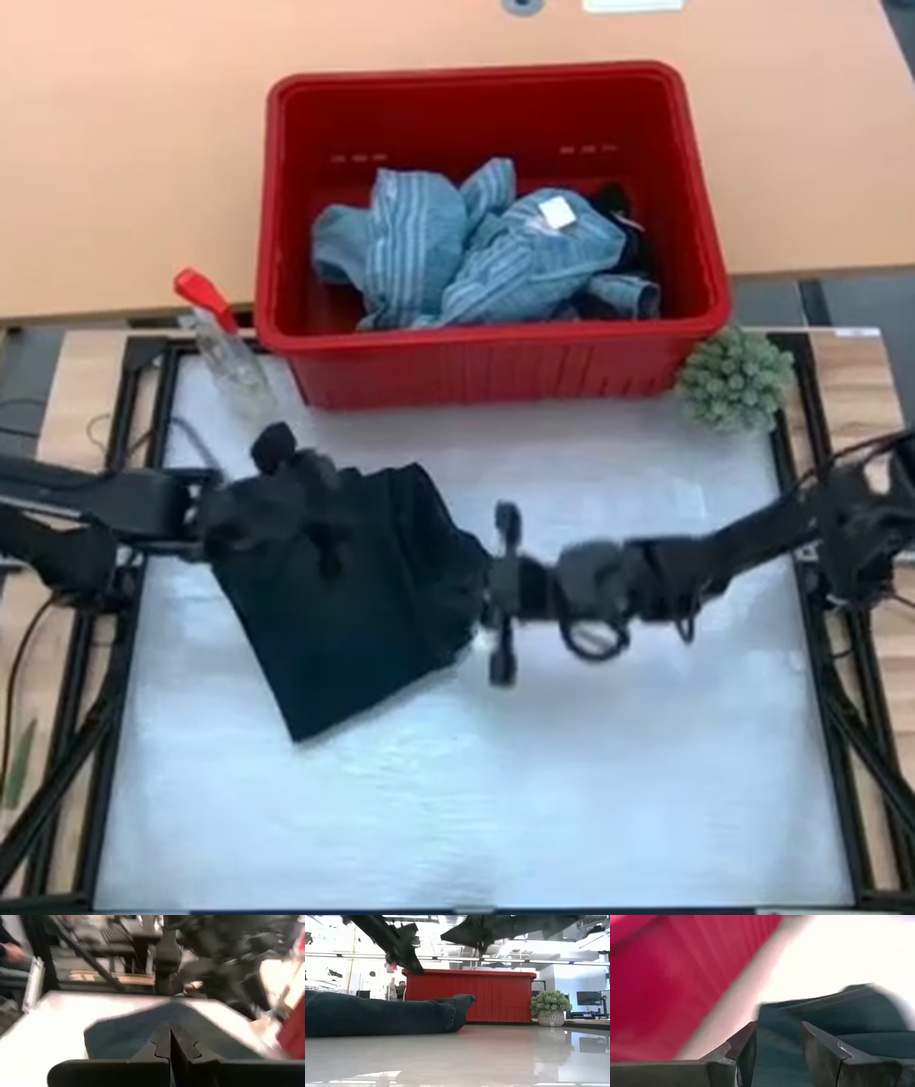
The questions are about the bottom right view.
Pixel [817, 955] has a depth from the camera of 397 millimetres.
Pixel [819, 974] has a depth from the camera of 360 millimetres.
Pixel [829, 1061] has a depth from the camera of 67 millimetres.
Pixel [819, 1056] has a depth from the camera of 76 millimetres.
